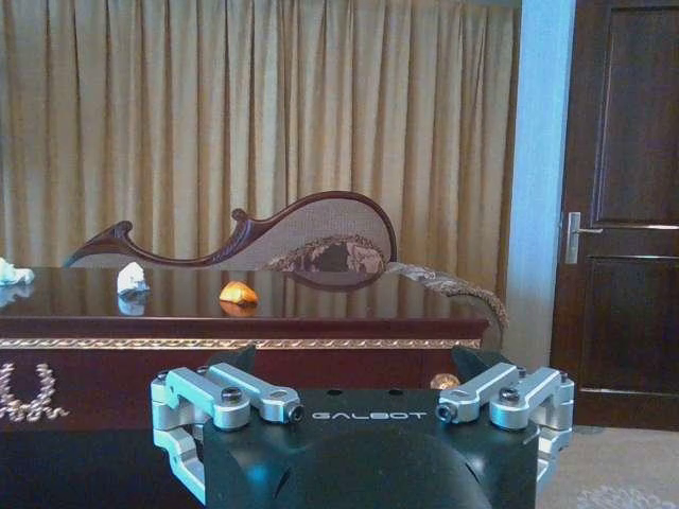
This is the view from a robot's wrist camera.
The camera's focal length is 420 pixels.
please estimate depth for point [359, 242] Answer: 191cm
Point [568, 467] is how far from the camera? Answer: 162cm
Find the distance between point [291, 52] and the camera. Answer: 258cm
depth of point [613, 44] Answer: 180cm
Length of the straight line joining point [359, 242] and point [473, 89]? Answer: 158cm
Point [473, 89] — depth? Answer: 275cm
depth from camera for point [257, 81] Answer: 254cm
